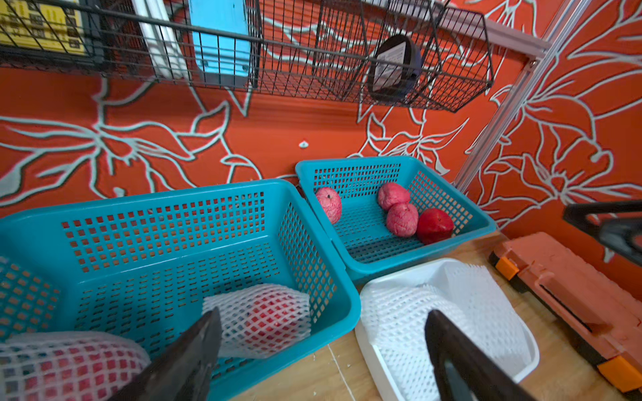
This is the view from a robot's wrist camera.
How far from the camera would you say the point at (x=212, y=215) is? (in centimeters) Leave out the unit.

36.4

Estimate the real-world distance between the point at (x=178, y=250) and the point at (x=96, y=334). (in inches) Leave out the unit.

5.8

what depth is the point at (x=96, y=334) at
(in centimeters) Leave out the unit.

22.0

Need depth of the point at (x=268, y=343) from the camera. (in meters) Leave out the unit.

0.256

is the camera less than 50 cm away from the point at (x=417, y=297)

yep

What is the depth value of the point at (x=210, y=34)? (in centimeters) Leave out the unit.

17.3

